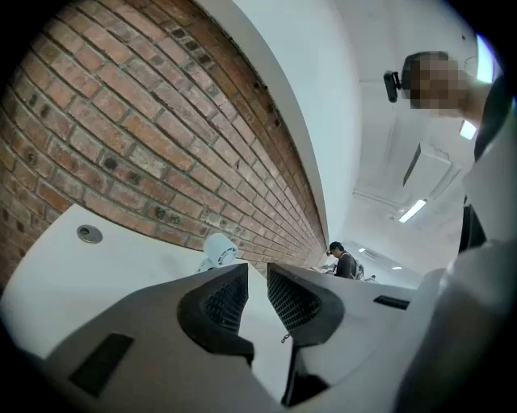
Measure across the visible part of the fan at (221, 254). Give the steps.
Actual size ≈ 8.3 cm
Edge pixels: (203, 250), (236, 258)
Size in the image = √((236 − 203)² + (258 − 250)²) = 34 px
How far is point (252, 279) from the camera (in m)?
0.534
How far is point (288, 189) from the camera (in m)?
0.773
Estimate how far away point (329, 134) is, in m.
0.602
